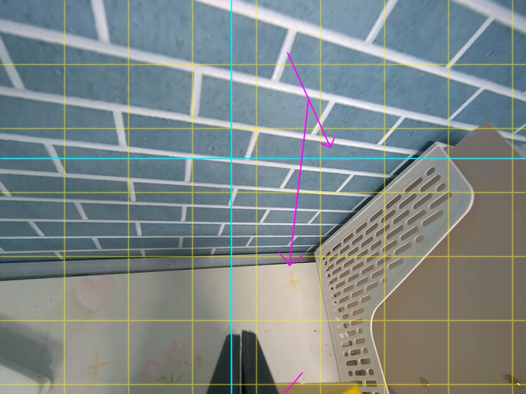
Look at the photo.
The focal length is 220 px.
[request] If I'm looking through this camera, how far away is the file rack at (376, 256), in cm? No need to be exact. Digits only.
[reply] 35
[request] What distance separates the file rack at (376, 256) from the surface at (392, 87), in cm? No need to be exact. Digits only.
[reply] 22
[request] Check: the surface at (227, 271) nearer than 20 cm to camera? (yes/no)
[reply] No
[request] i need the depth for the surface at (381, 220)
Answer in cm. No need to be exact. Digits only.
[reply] 35
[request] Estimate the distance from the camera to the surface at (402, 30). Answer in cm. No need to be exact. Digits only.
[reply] 19
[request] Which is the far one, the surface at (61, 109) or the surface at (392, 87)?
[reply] surface at (392, 87)
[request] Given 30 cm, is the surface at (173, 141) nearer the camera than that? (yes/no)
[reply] Yes
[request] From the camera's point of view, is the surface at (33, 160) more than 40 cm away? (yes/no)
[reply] No
